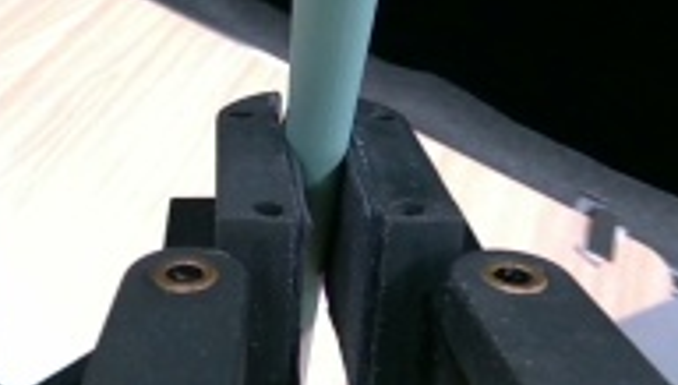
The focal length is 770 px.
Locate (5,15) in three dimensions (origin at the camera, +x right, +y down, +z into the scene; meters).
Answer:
(-0.251, -0.133, 0.548)

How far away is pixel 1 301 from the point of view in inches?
16.55

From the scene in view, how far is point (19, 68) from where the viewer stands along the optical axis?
523mm

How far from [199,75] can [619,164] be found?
1.039 meters

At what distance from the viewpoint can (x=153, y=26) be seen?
587mm

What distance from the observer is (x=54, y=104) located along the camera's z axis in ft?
1.683

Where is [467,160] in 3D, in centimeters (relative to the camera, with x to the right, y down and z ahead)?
(9.6, -2.5, 60.1)

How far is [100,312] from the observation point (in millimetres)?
436

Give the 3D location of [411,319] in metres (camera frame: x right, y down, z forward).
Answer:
(0.008, 0.014, 0.087)

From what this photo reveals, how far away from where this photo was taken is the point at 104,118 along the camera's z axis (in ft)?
1.705

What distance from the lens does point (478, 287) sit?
7.8cm

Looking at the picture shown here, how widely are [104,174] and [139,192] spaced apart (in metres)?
0.026

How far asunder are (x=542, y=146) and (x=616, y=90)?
0.194 metres

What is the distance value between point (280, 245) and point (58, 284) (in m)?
0.390

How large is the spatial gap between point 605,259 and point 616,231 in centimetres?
3.2

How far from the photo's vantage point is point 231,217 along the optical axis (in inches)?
3.24

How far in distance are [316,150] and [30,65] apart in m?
0.490

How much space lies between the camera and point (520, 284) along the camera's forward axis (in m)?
0.079
